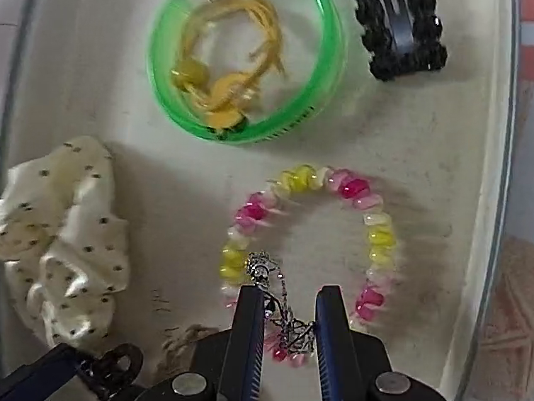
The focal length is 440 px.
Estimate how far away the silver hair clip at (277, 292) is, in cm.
16.5
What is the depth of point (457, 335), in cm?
13.7
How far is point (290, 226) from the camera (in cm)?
15.8
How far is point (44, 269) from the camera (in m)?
0.16
